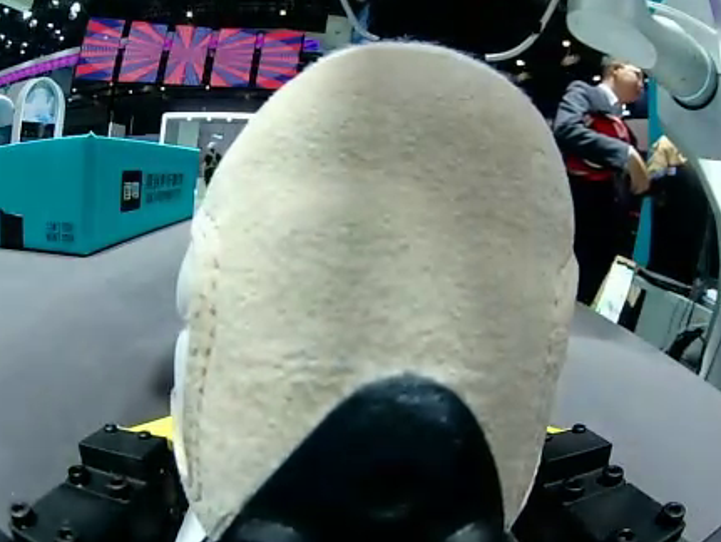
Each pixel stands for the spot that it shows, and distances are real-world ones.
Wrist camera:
spatial distance the spot at (139, 203) to the spot at (153, 368) ... 374 millimeters
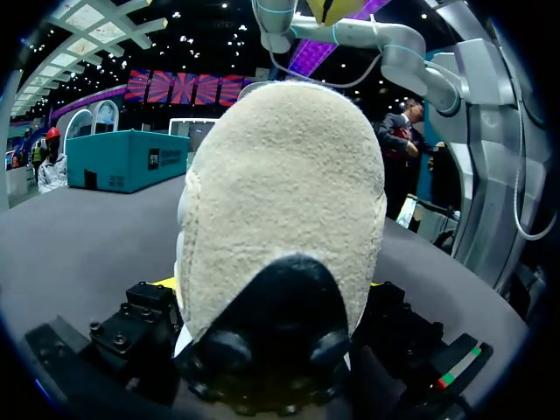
spatial distance the spot at (179, 120) to the spot at (415, 308) ... 5387 millimeters
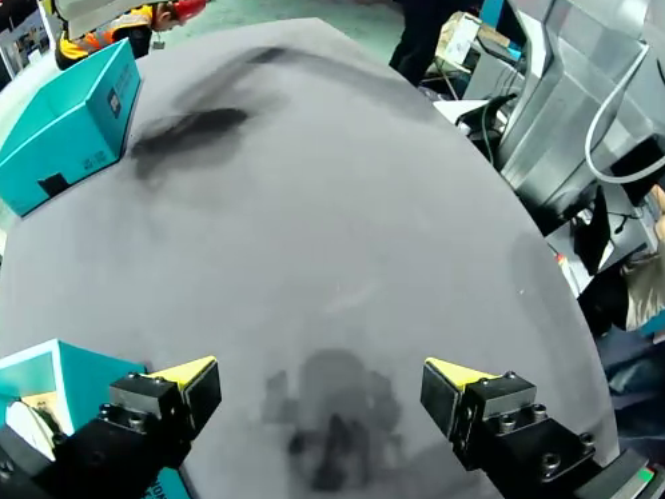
spatial distance the spot at (458, 82) to the spot at (100, 356) ... 2625 millimeters
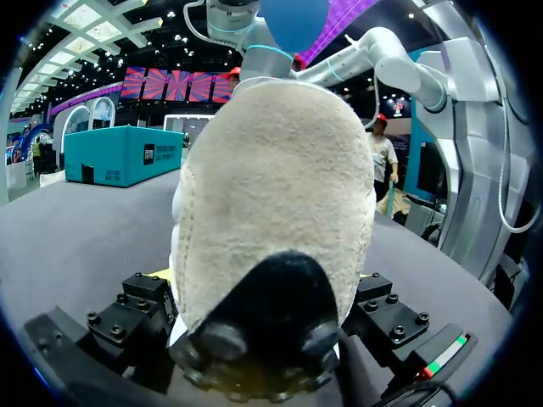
spatial distance the spot at (231, 301) to the spot at (170, 80) ... 5783 millimeters
